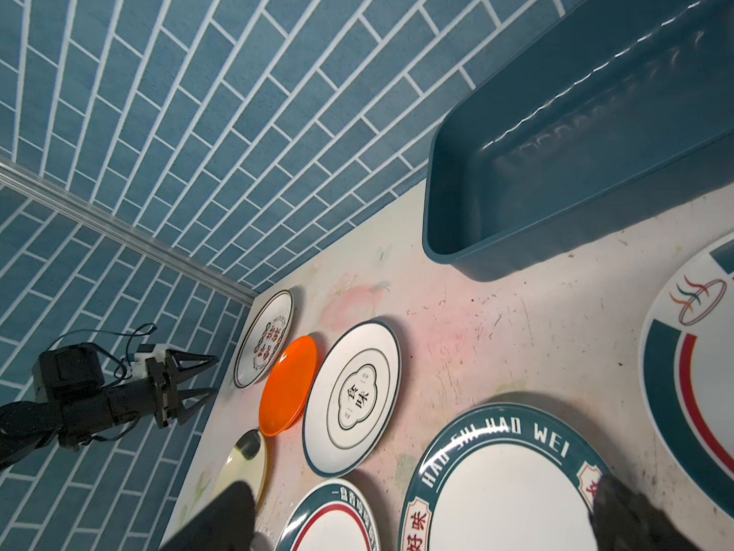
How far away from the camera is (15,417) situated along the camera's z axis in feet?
1.56

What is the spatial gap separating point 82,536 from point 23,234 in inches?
21.51

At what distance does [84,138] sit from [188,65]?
0.29 metres

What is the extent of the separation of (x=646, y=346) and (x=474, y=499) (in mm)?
168

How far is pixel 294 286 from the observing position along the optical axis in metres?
0.80

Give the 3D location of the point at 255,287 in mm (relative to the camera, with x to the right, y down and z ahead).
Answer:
(-297, 36, 1006)

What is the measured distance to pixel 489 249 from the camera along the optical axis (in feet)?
0.96

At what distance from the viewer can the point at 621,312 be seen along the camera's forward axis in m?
0.24

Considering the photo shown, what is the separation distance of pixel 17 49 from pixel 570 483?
85.5cm

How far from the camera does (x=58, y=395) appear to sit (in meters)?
0.52

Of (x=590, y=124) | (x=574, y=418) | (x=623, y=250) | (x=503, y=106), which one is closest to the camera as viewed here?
(x=574, y=418)

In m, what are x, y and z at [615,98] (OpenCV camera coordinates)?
(0.258, -0.172, 0.335)

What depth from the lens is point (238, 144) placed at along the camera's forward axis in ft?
2.11

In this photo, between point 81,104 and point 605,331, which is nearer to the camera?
point 605,331

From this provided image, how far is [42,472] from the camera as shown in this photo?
0.68 meters

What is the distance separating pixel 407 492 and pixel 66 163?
852 millimetres

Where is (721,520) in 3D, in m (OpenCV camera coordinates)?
(0.188, 0.121, 0.150)

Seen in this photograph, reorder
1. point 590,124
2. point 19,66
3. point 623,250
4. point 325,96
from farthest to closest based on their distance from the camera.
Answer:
point 19,66 → point 325,96 → point 590,124 → point 623,250

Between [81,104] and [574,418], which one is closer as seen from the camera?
[574,418]

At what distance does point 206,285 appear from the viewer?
974 mm

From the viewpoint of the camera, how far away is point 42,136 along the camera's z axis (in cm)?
72.3

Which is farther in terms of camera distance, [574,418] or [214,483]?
[214,483]

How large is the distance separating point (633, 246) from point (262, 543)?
1.731 ft
